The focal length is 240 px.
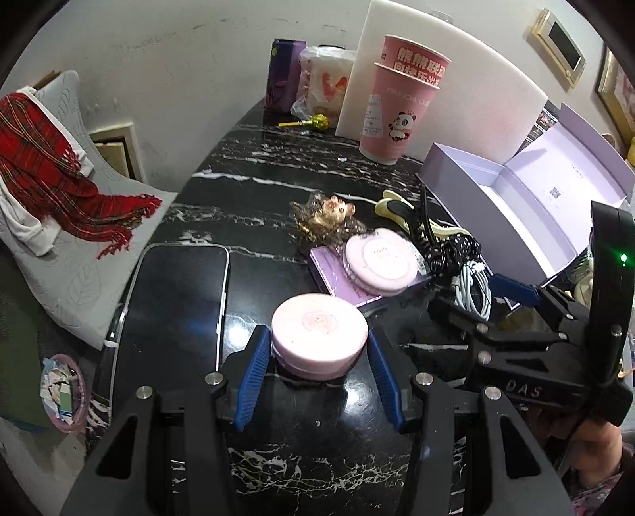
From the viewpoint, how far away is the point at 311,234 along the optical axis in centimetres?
17.3

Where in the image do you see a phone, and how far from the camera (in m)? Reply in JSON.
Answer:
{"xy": [179, 306], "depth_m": 0.134}

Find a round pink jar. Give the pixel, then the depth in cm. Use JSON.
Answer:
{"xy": [320, 334], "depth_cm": 10.8}

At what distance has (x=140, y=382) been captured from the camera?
0.100m

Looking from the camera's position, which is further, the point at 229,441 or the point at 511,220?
the point at 511,220

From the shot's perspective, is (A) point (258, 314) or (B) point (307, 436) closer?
(B) point (307, 436)

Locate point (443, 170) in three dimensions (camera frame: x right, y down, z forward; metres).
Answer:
(0.159, -0.123, 0.258)

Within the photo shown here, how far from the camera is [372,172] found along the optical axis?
0.933 ft

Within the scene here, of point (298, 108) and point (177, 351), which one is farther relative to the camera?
point (298, 108)

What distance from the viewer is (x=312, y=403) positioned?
0.408 feet

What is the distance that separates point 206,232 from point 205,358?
104mm

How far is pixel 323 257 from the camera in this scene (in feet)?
0.547

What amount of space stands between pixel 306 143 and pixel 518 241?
0.940 feet

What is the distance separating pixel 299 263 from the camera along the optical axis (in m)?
0.180

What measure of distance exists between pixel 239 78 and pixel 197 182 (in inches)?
16.88

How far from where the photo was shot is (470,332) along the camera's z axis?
0.113 metres

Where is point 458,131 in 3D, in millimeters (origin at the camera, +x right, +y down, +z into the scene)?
(228, -220, 297)

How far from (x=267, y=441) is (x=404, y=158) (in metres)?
0.388

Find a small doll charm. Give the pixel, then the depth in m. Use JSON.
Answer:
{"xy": [330, 214], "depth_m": 0.164}

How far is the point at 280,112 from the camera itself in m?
0.356
